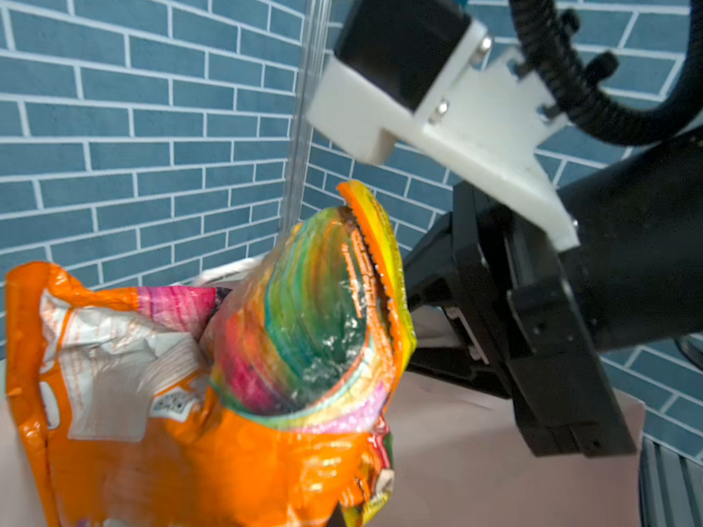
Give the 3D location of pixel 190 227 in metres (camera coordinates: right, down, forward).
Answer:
(-0.292, -0.059, 0.609)

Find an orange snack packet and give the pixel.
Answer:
(199, 448)

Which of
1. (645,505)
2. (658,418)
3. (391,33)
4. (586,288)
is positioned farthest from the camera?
(658,418)

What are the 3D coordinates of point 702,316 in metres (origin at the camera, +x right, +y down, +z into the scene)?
(0.087, 0.013, 0.101)

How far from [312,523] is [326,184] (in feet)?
2.45

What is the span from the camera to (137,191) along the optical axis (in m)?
0.50

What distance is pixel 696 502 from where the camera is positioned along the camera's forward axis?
51.0 cm

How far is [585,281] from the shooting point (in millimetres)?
108

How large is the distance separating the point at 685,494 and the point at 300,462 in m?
0.69

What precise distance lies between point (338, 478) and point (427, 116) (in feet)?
0.26

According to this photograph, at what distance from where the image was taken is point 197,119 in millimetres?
552

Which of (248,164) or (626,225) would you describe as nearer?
(626,225)

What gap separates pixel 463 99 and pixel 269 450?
0.308 feet

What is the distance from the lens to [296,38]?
67.8 cm

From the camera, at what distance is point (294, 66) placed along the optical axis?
0.70 meters

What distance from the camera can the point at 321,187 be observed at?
79.2 cm

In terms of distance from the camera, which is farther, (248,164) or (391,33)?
(248,164)

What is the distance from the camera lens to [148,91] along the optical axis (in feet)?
1.56
